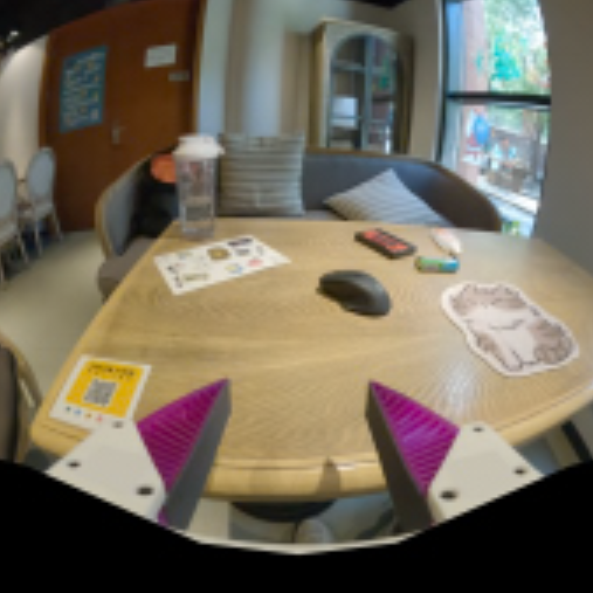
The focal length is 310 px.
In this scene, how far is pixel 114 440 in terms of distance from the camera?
0.283 feet

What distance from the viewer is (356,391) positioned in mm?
308

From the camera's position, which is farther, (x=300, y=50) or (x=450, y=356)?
(x=300, y=50)

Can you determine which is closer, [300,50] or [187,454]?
[187,454]

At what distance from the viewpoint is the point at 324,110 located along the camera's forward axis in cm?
209.8

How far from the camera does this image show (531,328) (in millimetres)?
394

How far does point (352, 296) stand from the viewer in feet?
1.44

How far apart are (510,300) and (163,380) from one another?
57.1cm

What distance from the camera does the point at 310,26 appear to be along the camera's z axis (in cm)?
185.9

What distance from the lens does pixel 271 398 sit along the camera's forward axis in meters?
0.30

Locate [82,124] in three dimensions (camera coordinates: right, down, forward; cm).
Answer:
(-215.1, -166.0, 210.5)

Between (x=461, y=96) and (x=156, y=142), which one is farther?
(x=156, y=142)

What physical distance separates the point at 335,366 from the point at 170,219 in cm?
111.5

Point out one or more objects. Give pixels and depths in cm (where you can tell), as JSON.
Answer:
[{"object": "printed sheet", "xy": [219, 261], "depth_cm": 55.3}, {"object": "yellow card", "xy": [100, 391], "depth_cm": 27.0}, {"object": "window", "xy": [503, 78]}, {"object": "round wooden table", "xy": [292, 359], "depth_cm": 34.8}, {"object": "grey sofa", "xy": [328, 187], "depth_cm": 154.7}, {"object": "dark grey mouse", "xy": [356, 292], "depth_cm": 43.5}]

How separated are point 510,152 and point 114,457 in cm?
214.7

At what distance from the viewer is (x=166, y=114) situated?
2278mm

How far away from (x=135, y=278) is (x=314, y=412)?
15.05 inches

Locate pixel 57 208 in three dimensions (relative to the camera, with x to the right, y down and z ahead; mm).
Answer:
(-2652, -912, 2508)
